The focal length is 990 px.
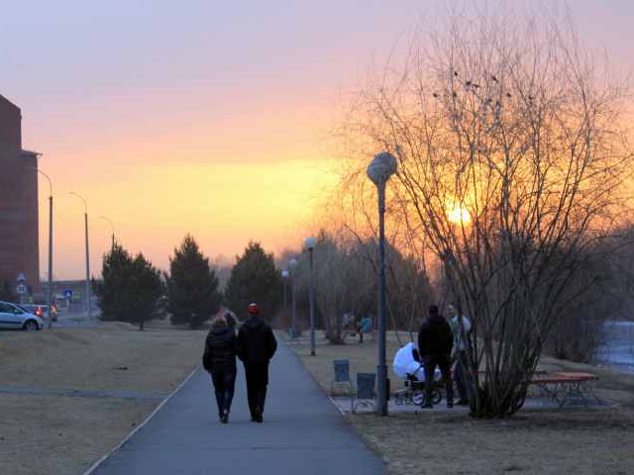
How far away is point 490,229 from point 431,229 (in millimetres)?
968

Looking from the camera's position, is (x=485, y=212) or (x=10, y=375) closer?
(x=485, y=212)

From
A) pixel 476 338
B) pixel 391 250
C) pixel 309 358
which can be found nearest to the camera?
pixel 476 338

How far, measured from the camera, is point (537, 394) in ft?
71.1

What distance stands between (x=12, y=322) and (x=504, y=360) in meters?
39.0

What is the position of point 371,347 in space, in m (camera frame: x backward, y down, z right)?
(-49.34, 5.51, 2.74)

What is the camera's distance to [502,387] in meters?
15.9

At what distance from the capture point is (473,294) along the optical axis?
15815 mm

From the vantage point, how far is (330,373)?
2867cm

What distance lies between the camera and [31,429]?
14868mm

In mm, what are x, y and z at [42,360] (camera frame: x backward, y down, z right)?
(-31315, 3902, -8697)

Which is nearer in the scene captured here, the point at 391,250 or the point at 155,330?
the point at 391,250

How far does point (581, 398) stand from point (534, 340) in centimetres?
429

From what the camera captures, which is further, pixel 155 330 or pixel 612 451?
pixel 155 330

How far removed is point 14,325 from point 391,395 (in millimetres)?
34231

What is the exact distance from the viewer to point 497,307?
1645 centimetres

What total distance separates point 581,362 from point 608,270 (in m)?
26.7

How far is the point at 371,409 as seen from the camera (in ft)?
57.8

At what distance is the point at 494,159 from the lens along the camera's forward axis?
15.4 metres

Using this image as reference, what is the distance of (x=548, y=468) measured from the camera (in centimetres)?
1071

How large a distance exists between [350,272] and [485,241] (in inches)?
1454

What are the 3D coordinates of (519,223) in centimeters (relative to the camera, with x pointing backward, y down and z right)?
(-1566, -23, 321)

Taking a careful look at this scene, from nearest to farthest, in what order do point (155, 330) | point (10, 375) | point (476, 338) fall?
point (476, 338)
point (10, 375)
point (155, 330)
